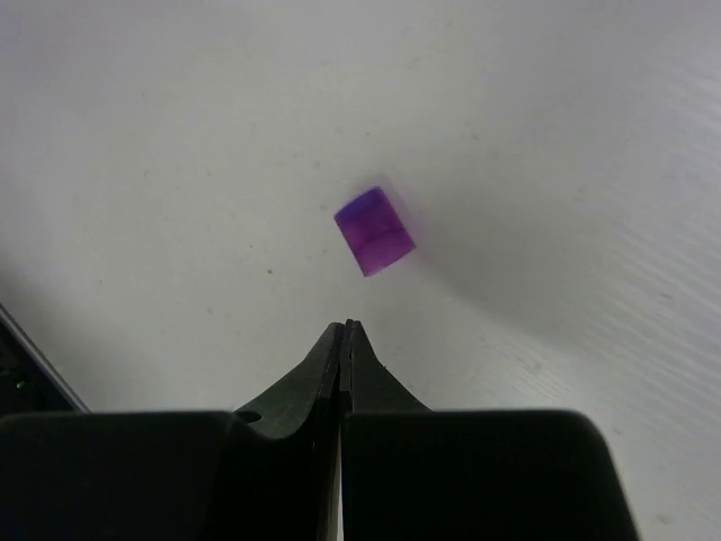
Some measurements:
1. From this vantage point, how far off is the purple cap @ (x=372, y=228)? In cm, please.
It's roughly 18 centimetres from the lens.
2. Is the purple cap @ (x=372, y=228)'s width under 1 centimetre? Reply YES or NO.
NO
